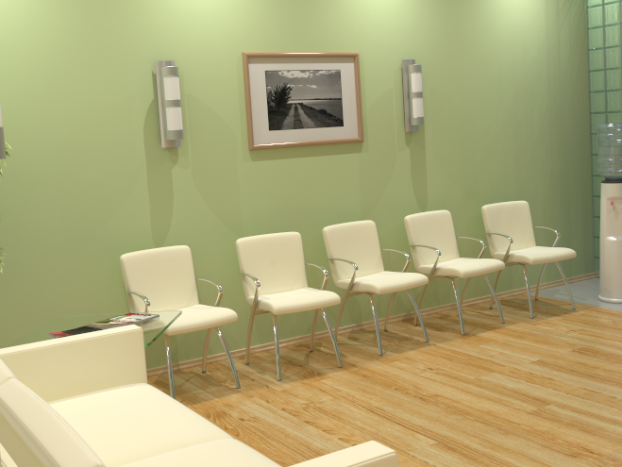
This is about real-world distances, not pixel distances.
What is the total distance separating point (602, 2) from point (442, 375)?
4208mm

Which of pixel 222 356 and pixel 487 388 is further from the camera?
pixel 222 356

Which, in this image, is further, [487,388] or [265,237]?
[265,237]

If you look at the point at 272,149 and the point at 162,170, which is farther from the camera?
the point at 272,149

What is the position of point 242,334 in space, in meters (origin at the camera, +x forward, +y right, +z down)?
(6.14, -0.50, 0.73)

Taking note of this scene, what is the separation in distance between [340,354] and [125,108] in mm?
2255

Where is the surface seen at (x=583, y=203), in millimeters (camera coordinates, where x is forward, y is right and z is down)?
(7916, 2623, -289)

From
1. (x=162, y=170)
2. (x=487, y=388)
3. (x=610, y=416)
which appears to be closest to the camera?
(x=610, y=416)

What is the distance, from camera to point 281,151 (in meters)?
6.19

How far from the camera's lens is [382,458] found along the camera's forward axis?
224 centimetres

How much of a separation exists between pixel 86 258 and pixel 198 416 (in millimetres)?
2421

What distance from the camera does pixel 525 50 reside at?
7.38m

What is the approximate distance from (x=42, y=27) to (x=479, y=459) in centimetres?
364

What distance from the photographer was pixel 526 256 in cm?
660

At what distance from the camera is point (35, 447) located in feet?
7.36

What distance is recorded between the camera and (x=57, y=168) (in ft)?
17.6

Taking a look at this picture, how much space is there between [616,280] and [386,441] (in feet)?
11.4

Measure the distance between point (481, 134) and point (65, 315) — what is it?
148 inches

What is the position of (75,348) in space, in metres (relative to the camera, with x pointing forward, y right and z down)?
(3.79, -1.04, 0.51)

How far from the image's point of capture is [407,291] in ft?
20.2

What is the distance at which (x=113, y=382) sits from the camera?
3.89m

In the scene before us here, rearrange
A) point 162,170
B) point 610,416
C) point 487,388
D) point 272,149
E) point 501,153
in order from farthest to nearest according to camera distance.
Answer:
point 501,153
point 272,149
point 162,170
point 487,388
point 610,416

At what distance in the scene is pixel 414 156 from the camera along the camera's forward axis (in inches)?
269
